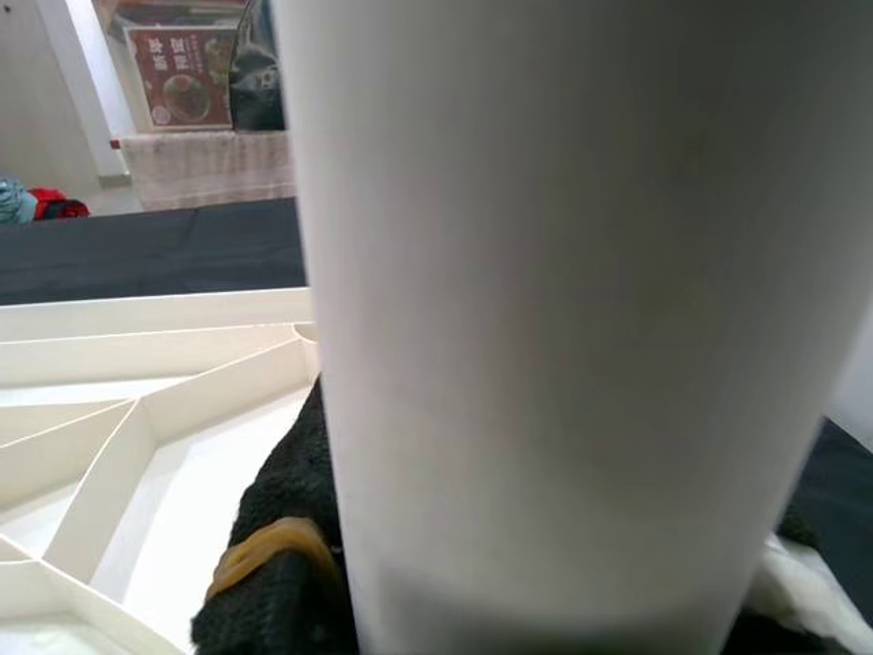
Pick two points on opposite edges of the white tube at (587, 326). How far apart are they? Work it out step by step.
True size: about 5.2 cm
Endpoints: (319, 326), (854, 326)
Size in pixels = 854 - 319 = 535 px
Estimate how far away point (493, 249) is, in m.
0.044
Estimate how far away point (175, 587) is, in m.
0.221
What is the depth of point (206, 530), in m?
0.250
